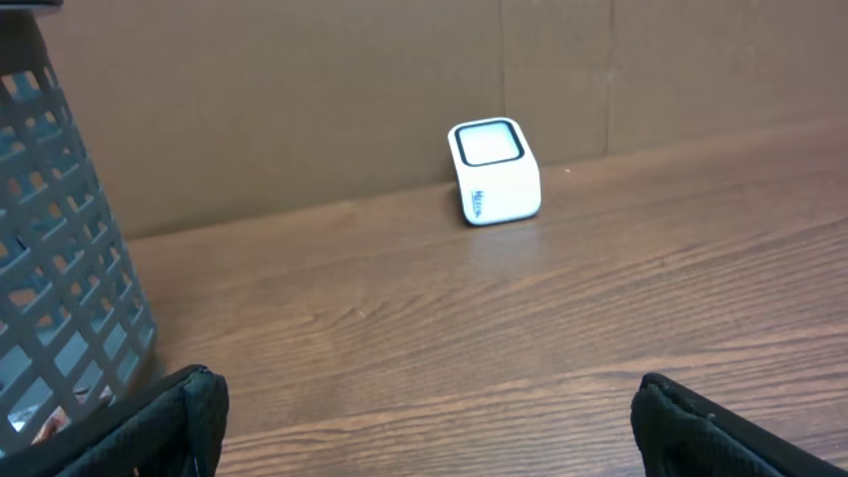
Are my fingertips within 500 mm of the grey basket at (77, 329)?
Yep

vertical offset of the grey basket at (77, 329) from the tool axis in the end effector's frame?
Down: 89 mm

